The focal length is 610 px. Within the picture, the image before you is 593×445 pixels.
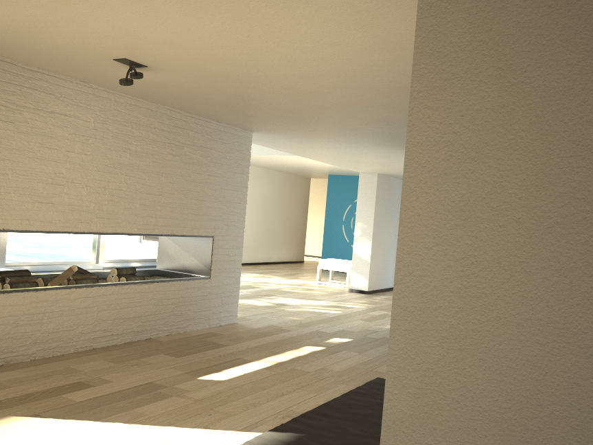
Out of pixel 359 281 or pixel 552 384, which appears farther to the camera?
pixel 359 281

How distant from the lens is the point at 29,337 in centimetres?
405

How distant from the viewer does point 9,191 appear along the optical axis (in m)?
3.84

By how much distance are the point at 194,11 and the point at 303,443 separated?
6.81 feet

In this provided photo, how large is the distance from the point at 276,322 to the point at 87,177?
2.80m

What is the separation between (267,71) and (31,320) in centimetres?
229

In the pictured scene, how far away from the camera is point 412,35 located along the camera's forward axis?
269 centimetres

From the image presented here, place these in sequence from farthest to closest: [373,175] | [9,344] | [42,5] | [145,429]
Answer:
[373,175], [9,344], [145,429], [42,5]

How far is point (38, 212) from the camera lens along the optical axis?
4046 mm

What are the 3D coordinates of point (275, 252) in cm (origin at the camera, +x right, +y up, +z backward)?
(-50, -71, -1448)

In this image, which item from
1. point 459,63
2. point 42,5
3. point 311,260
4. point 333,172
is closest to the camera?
point 459,63

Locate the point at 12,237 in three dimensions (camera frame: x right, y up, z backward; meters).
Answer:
(-4.03, -0.21, -8.55)

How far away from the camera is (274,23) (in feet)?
8.78

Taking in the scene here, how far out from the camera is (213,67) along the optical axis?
11.7 feet

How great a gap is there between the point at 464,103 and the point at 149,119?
376 centimetres

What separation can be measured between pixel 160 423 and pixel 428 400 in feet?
6.39

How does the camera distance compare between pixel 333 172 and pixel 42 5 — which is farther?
pixel 333 172

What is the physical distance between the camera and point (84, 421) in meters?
3.04

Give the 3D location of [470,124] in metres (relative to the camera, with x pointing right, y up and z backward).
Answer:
(0.44, 0.25, -1.55)

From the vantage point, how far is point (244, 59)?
3.33m

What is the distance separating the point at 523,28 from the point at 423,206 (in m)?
0.49

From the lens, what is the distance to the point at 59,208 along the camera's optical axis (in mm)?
4194
